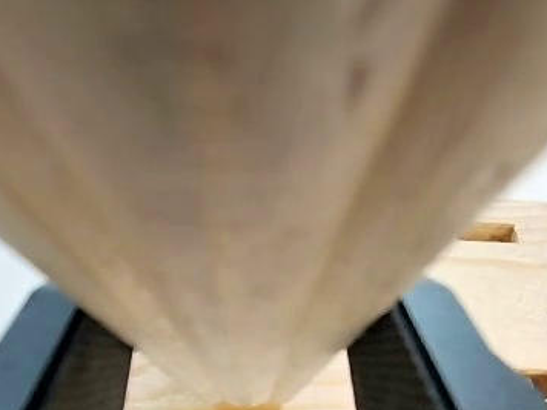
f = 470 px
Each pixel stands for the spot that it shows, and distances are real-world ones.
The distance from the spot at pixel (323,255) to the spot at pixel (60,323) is 39mm.
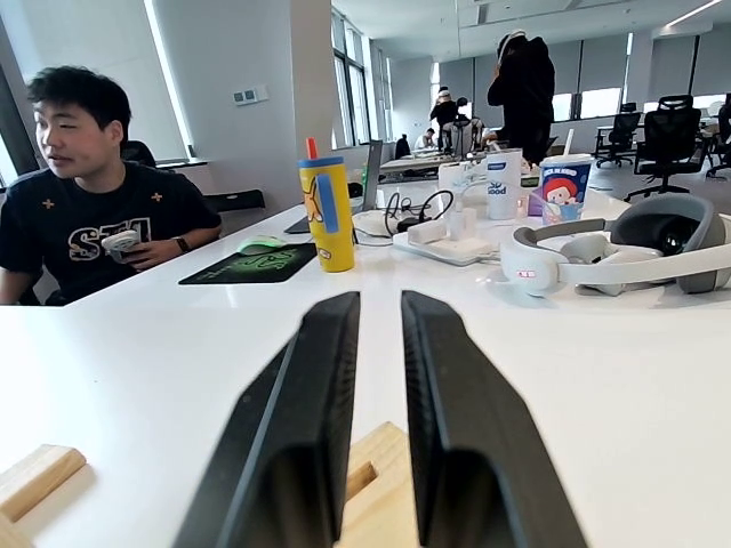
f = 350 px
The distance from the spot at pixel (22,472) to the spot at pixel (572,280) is 542mm.
